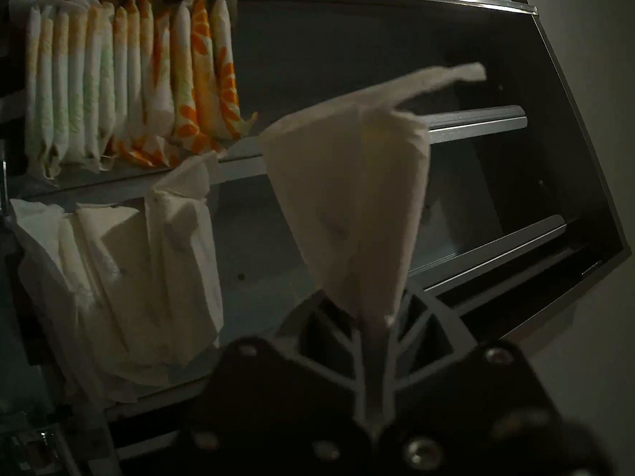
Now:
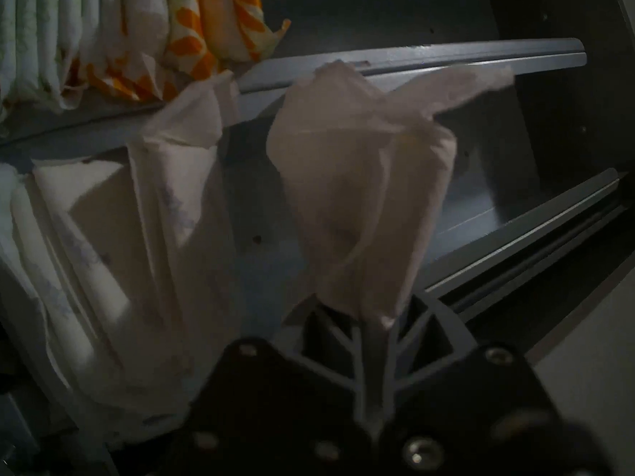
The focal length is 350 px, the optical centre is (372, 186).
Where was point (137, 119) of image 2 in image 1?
[151, 179]
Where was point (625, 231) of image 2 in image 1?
[572, 270]
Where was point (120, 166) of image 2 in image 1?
[137, 211]
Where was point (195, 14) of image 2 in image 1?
[192, 109]
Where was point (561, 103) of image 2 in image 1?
[515, 160]
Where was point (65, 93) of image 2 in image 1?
[102, 160]
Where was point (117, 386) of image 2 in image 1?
[121, 362]
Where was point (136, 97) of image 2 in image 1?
[151, 164]
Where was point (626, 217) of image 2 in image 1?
[577, 258]
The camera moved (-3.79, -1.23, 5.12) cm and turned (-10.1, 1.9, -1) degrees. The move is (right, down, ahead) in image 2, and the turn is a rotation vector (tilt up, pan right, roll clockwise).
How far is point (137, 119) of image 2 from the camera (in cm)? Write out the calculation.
In image 1: (151, 179)
Lens distortion: too large to triangulate
Estimated depth ≈ 12.3 cm
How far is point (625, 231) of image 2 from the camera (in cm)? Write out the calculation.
In image 1: (572, 270)
Lens distortion: too large to triangulate
Estimated depth ≈ 27.2 cm
